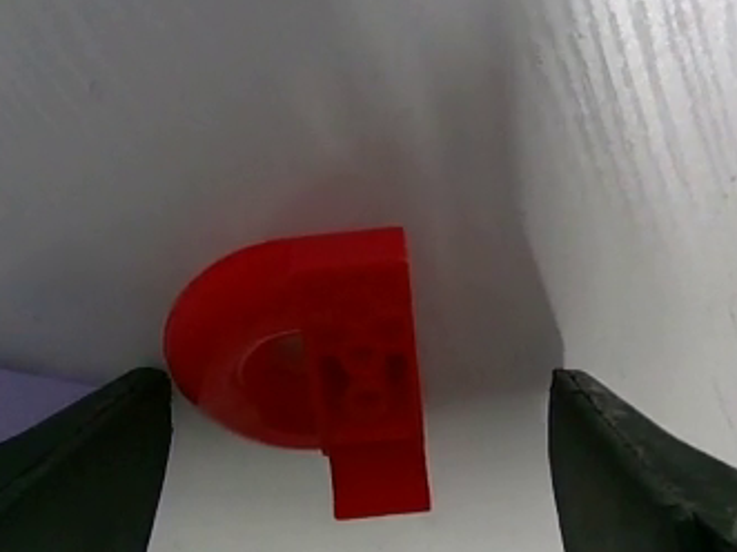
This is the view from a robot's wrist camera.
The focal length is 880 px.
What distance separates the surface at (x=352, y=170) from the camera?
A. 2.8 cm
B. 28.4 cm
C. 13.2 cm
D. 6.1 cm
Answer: C
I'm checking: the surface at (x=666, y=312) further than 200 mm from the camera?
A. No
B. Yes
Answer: A
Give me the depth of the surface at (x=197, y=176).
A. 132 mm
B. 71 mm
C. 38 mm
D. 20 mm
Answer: A
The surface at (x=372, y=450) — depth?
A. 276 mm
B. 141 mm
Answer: B
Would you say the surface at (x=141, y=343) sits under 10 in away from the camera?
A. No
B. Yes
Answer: B
